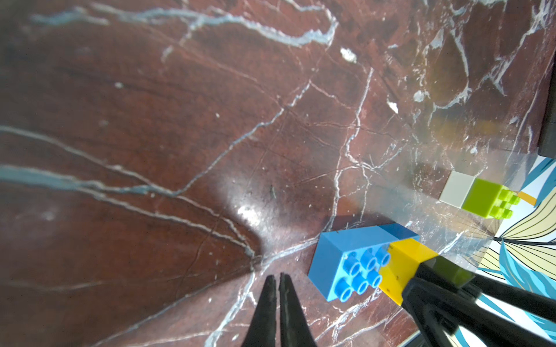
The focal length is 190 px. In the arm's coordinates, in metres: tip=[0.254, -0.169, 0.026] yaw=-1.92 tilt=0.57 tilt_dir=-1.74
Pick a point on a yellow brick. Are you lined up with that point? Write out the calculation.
Yellow brick: at (402, 264)
Going straight down, the gripper lands at: (265, 265)
Offset right in the picture: about 0.096 m
Offset up in the picture: about -0.026 m
Picture right, in the arm's axes = (cos(yaw), sin(yaw)) = (cos(-1.92), sin(-1.92)) = (-0.342, -0.940)
Picture up, in the arm's axes = (-sin(yaw), cos(yaw)) = (0.940, -0.342)
Move = offset right * picture right + offset up * picture up = 0.096 * (-0.342, -0.940) + (-0.026) * (0.940, -0.342) = (-0.057, -0.081) m
Target = tip + move = (0.254, -0.169) + (-0.057, -0.081) = (0.197, -0.250) m
Length of the move = sqrt((-0.057)^2 + (-0.081)^2) = 0.099 m
Lined up (within 0.02 m)? 0.099 >= 0.02, so no
